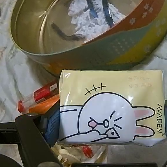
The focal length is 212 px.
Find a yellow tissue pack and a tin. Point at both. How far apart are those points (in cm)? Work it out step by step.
Yellow tissue pack: at (112, 106), depth ≈ 11.8 cm
Tin: at (91, 4), depth ≈ 30.8 cm
Difference in the image plane ≈ 12.4 cm
Depth difference = 30.8 − 11.8 = 19.0 cm
Distance = √(difference in the image plane² + depth difference²) = √(12.4² + 19.0²) = 22.7 cm
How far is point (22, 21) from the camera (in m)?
0.306
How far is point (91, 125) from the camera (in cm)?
11.6
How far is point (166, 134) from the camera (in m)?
0.114
